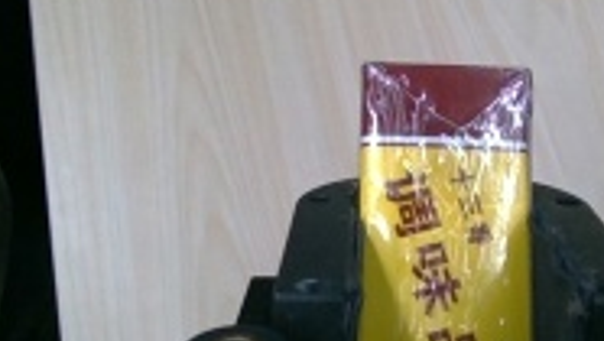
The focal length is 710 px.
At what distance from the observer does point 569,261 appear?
77 mm

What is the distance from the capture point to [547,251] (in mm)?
82

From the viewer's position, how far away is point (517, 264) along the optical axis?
0.291ft

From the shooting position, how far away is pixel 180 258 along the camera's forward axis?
1.015ft

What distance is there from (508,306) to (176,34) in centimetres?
29.1

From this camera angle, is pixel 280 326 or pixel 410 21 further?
pixel 410 21

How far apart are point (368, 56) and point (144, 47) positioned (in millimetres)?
108

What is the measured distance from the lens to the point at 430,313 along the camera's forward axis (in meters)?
0.088

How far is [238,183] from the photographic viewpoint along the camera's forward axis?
1.054 ft

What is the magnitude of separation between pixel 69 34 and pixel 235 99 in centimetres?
8.9

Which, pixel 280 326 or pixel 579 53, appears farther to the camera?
pixel 579 53

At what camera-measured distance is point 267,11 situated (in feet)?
1.168

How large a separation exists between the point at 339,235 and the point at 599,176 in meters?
0.261

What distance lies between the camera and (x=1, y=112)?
17.61 inches

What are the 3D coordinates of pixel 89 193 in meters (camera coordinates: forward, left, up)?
(0.323, 0.093, -0.010)

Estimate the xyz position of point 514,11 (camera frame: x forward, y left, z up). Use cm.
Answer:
(35.0, -10.8, 8.0)

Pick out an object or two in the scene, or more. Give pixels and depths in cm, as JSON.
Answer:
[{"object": "box", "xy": [446, 332], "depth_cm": 8.7}]

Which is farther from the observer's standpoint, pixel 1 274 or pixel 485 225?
pixel 1 274
